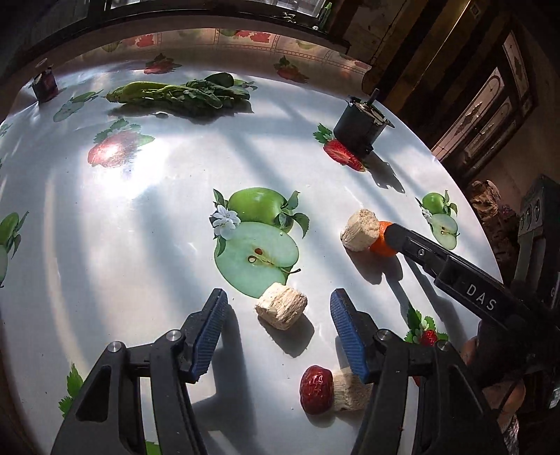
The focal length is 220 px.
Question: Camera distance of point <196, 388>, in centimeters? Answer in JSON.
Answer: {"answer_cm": 9.3}

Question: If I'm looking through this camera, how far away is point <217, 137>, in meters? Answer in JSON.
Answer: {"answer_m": 0.197}

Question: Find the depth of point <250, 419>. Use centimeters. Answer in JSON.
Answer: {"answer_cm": 9.2}

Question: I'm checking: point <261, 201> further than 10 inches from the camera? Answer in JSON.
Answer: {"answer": false}

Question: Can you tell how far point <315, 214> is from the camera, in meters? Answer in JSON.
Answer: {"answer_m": 0.183}

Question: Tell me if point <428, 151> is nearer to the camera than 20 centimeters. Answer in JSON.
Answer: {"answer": false}

